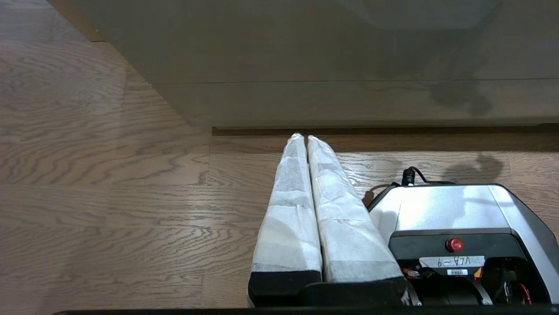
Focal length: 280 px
how far away is the wood floor at pixel (105,175) from the camera in this shot
[1] 141.6 cm
[2] 82.4 cm

[2] 82.4 cm

Please verify whether the lens is less than 43 cm from point (483,236).
[1] Yes
[2] No

[2] No

Point (192,203) or point (523,244), which one's closer?
[1] point (523,244)
[2] point (192,203)

[1] point (523,244)

How far is point (234,161) from where the picture was taken?
[1] 84.3 cm
[2] 179.8 cm

[1] 84.3 cm

Point (231,150) is less than 100 cm from camera, true?
[1] No
[2] Yes

[2] Yes

Would point (510,260) be more than 83 cm from the camera in this shot?
[1] Yes
[2] No

[2] No

From the camera, how far is point (406,245)?
[1] 30.3 cm
[2] 109.8 cm
[3] 57.7 cm

[3] 57.7 cm

